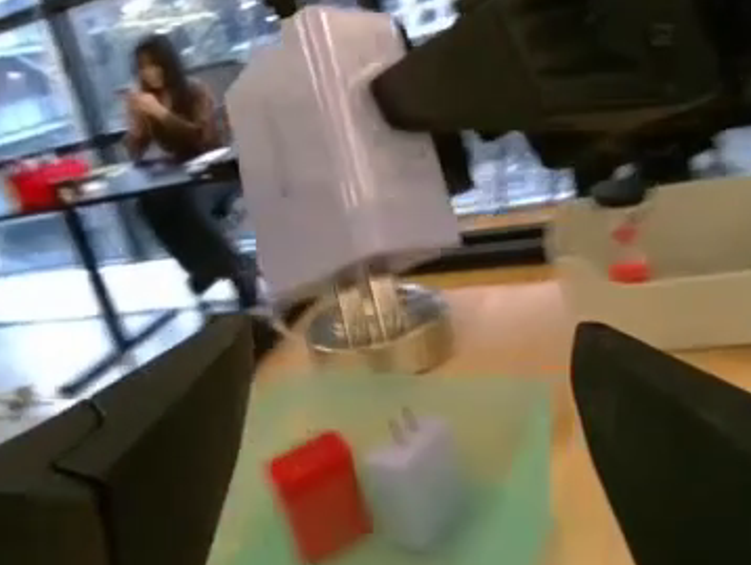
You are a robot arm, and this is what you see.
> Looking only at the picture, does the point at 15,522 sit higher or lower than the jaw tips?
lower
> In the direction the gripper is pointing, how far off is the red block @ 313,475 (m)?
0.205
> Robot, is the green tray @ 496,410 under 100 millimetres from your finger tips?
no
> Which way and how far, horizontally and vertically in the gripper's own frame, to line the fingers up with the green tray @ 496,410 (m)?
right: 0.074, down: 0.172
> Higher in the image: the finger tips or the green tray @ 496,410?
the finger tips
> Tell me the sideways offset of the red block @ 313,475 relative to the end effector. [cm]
left: 2.9
